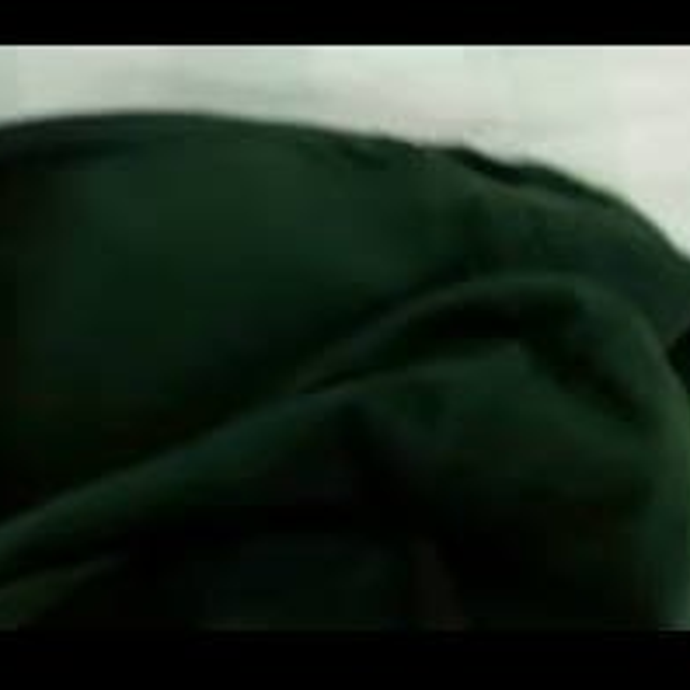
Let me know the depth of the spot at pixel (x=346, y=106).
It's 0.250 m away.
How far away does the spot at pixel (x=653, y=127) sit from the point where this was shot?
It's about 0.261 m away.
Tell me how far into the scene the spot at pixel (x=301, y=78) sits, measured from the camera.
Its depth is about 0.248 m.
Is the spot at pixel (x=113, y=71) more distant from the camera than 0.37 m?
no
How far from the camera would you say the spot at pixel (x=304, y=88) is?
It's 0.248 m away.
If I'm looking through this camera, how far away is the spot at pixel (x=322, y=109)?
Roughly 0.249 m from the viewpoint.
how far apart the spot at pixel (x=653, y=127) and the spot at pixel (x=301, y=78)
Looks like 0.111 m.
